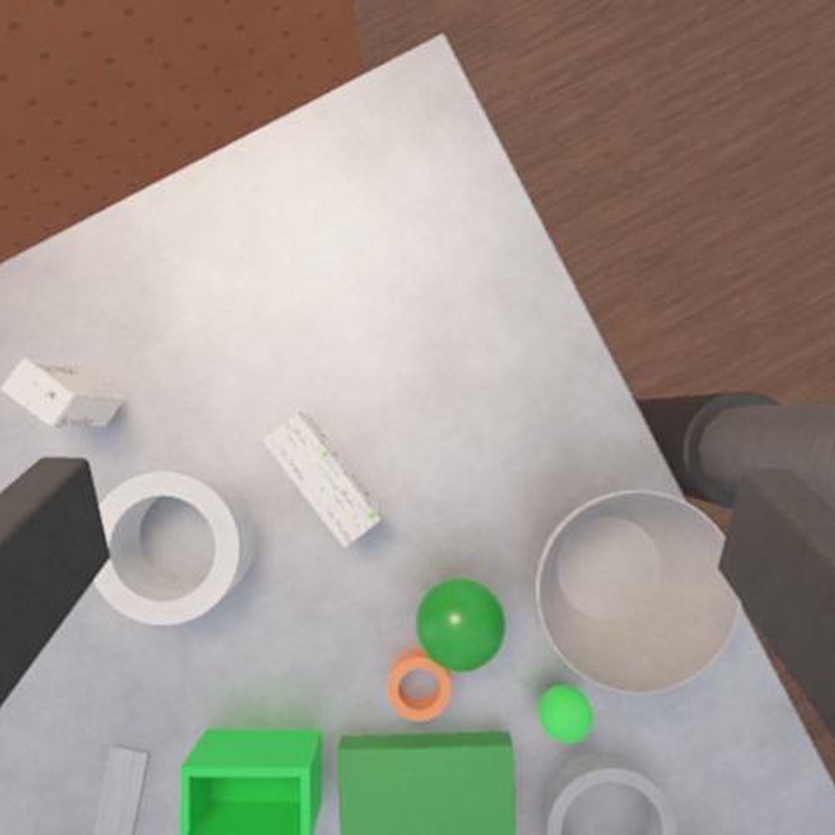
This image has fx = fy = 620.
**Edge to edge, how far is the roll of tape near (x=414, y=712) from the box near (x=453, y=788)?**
1.9 centimetres

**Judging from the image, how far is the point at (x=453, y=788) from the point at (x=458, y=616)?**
14.8 centimetres

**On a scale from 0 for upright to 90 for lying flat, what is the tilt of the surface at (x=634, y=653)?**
25 degrees

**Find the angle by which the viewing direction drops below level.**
90 degrees

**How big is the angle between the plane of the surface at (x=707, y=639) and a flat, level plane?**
76 degrees

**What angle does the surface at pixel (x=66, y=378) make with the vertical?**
1 degree

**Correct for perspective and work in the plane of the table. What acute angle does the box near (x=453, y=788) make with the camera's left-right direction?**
2 degrees

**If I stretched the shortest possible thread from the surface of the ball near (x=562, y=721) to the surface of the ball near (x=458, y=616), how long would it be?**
5.5 centimetres

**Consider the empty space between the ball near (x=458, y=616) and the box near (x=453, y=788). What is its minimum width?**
6.4 centimetres

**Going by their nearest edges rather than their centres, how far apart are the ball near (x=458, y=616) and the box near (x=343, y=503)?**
6.3 centimetres

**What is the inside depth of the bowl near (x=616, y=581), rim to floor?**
6.6 centimetres

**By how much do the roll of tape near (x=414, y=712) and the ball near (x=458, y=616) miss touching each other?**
0.7 centimetres

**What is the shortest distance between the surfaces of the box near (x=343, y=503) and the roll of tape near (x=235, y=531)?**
4.7 centimetres

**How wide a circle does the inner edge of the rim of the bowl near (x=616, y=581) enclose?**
13.3 centimetres

